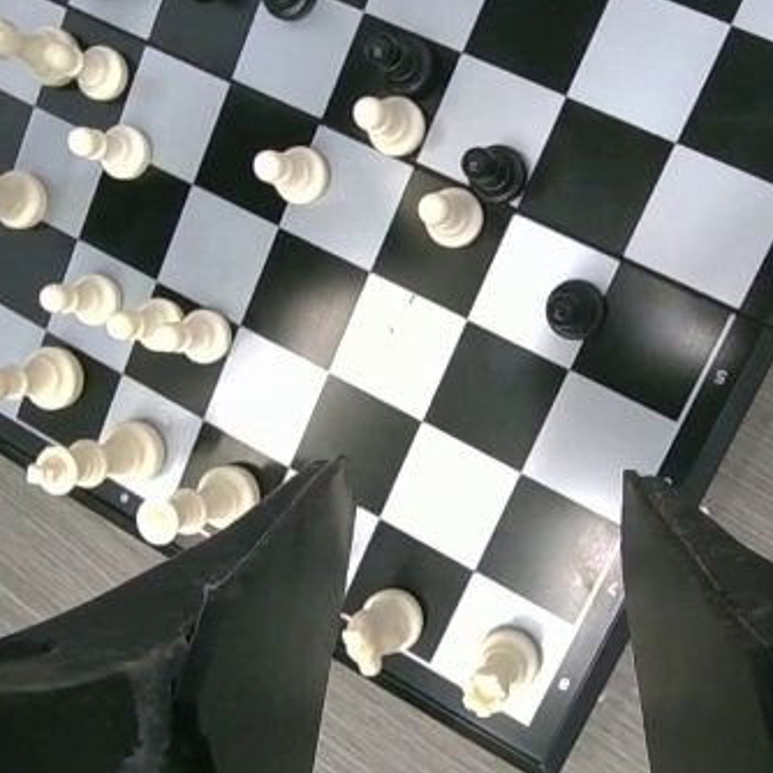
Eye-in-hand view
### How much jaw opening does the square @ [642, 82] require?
about 3.0 cm

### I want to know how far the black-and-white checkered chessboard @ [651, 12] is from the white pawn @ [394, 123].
about 7.1 cm

